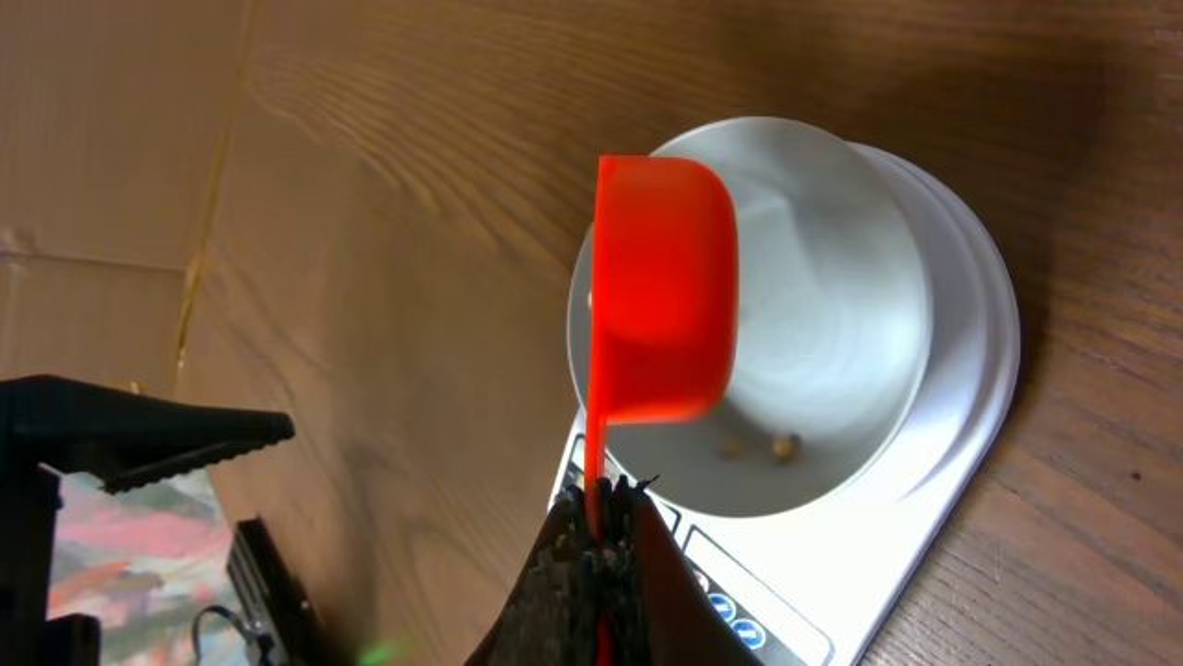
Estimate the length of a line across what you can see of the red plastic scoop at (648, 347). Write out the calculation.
Real size ~ 2.5 cm
Edge pixels: (592, 345), (733, 351)
Size in pixels = sqrt((733 - 592)**2 + (351 - 345)**2) = 141 px
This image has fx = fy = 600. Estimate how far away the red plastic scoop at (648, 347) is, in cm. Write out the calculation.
Distance = focal length * real size / size in pixels = 600 * 2.5 / 141 = 10.6 cm
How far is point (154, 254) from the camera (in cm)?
77.2
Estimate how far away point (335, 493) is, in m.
0.511
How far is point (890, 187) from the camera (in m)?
0.147
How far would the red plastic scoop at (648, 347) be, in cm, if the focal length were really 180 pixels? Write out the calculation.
Distance = focal length * real size / size in pixels = 180 * 2.5 / 141 = 3.2 cm
